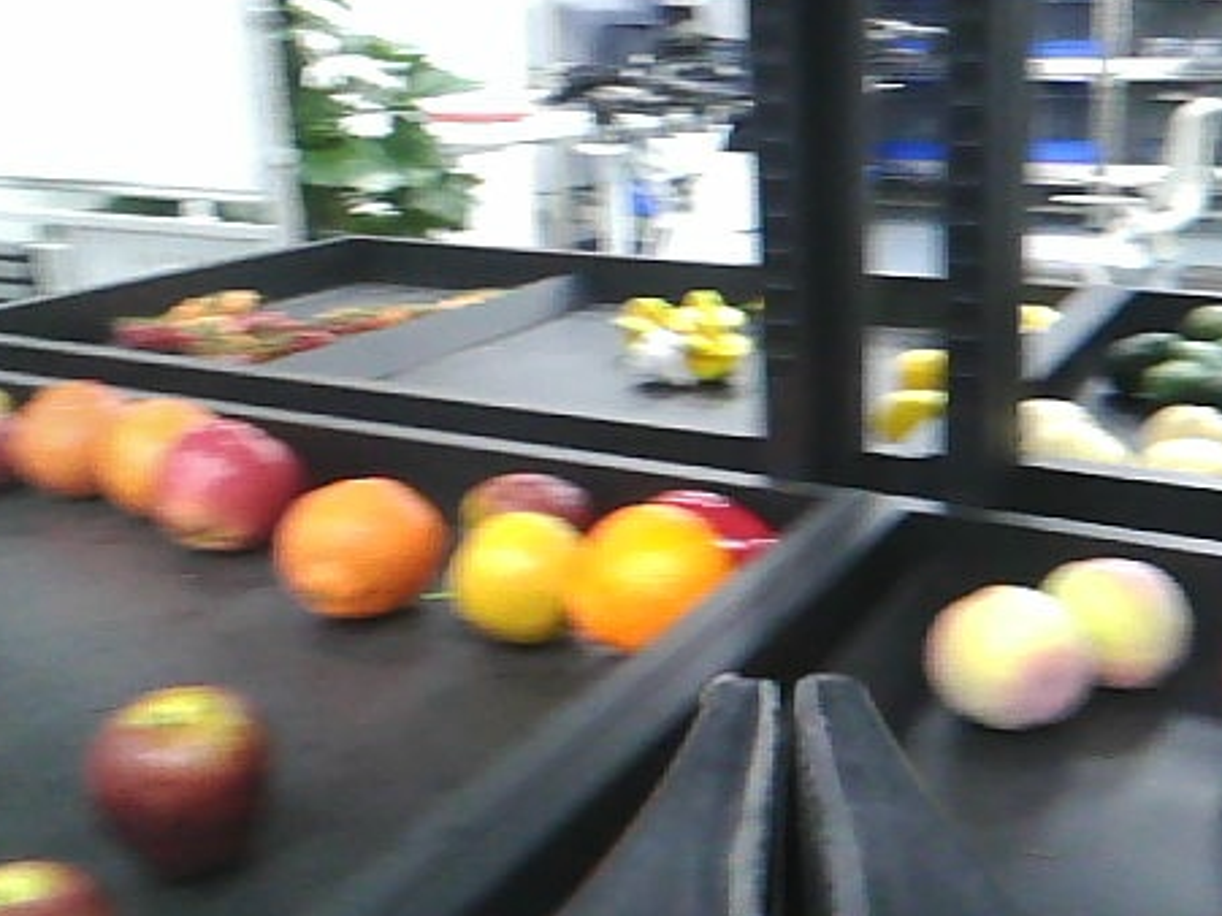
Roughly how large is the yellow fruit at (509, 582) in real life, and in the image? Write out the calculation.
Real span ≈ 7.9 cm
Edge pixels: (500, 638), (521, 513)
Span in the image = √((521 − 500)² + (638 − 513)²) = 127 px
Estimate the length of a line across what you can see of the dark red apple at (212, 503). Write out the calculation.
Real span ≈ 9.9 cm
Edge pixels: (184, 545), (262, 431)
Span in the image = √((262 − 184)² + (545 − 431)²) = 138 px
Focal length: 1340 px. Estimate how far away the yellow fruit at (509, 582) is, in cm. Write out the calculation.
Distance from the camera = focal length × real span / span in the image = 1340 × 7.9 / 127 = 83.4 cm
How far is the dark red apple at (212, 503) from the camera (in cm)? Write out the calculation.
Distance from the camera = focal length × real span / span in the image = 1340 × 9.9 / 138 = 96.1 cm
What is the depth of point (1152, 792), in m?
0.686
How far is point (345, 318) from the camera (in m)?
1.714
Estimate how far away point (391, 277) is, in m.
2.104
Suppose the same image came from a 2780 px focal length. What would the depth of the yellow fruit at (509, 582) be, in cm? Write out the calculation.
Distance from the camera = focal length × real span / span in the image = 2780 × 7.9 / 127 = 172.9 cm
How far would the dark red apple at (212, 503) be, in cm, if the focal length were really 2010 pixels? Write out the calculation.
Distance from the camera = focal length × real span / span in the image = 2010 × 9.9 / 138 = 144.2 cm
